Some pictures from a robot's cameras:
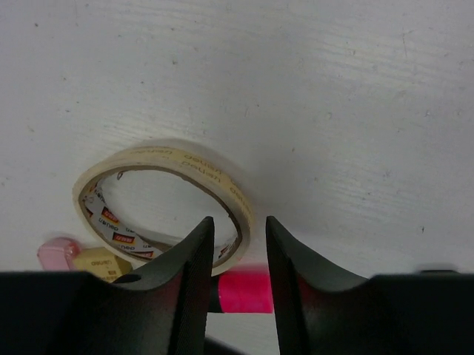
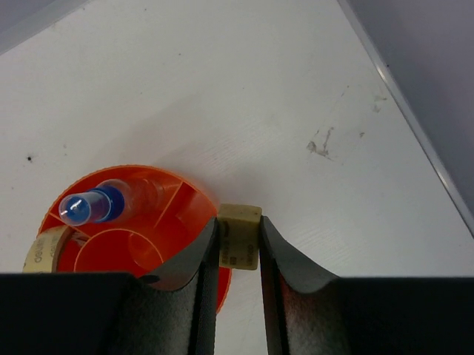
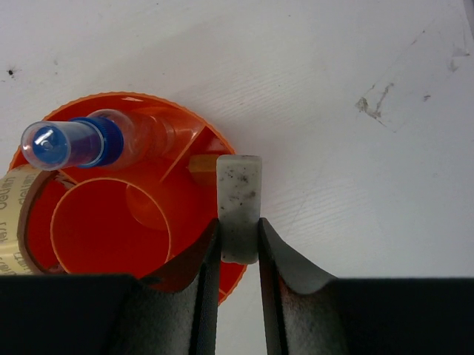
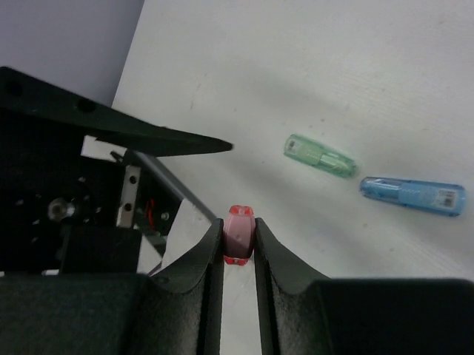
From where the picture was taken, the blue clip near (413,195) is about 253 millimeters away.
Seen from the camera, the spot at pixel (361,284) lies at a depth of 33 millimeters.
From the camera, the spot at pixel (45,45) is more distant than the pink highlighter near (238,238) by 425 millimeters.
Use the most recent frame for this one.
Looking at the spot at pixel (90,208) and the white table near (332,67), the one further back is the white table near (332,67).
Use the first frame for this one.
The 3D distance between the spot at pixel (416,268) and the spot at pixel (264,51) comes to 153 millimeters.
